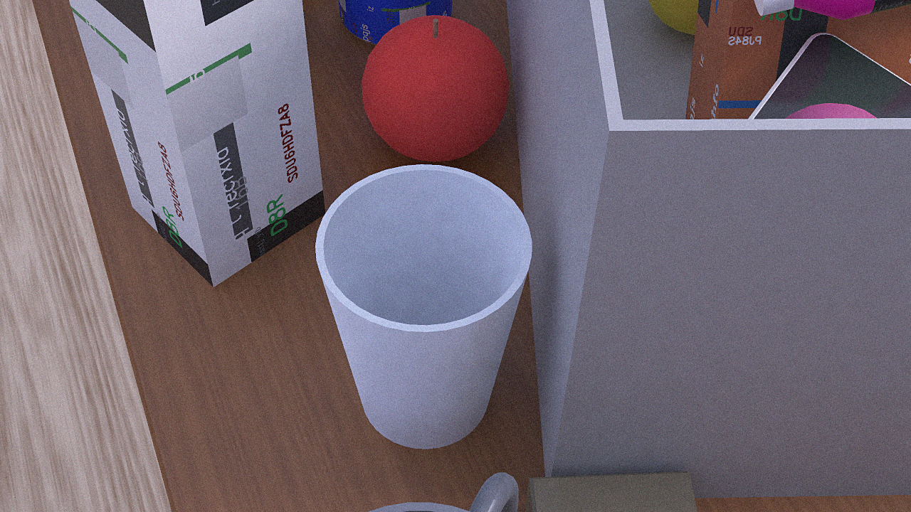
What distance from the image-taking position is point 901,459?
46.8 cm

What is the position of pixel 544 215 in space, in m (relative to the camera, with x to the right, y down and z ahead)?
(0.038, -0.017, 0.490)

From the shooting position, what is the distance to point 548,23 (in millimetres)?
467

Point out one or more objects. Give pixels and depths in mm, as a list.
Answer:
- cup [424,276]: 504 mm

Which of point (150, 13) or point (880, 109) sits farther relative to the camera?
point (880, 109)

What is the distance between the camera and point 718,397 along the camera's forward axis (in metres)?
0.427

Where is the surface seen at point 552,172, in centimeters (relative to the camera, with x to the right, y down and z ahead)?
(3.8, -3.3, 45.7)

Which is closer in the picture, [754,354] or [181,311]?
[754,354]

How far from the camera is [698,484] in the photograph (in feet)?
1.578

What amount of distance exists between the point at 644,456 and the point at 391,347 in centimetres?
11.5

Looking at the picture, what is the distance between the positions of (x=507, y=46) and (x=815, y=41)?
199 mm

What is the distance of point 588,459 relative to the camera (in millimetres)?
462

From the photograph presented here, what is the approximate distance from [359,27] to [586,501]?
0.322m

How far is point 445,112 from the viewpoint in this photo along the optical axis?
562 mm

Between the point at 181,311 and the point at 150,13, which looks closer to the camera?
the point at 150,13

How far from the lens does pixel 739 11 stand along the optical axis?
0.523 metres

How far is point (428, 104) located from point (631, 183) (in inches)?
9.47

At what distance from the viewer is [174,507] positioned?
0.484 metres
